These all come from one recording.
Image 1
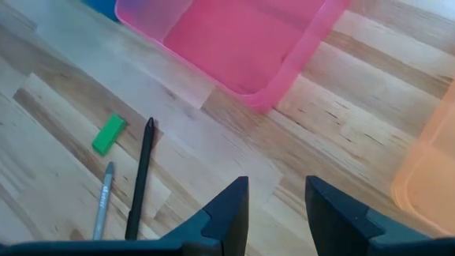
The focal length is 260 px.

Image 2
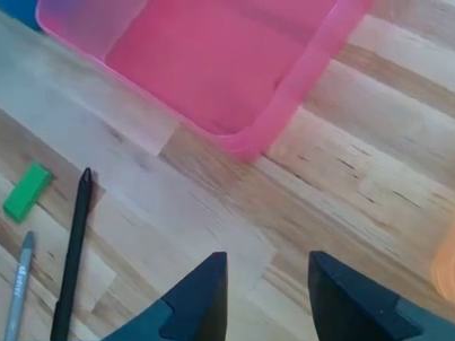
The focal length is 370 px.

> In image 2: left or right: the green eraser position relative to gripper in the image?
Left.
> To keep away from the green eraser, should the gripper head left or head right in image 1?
Right.
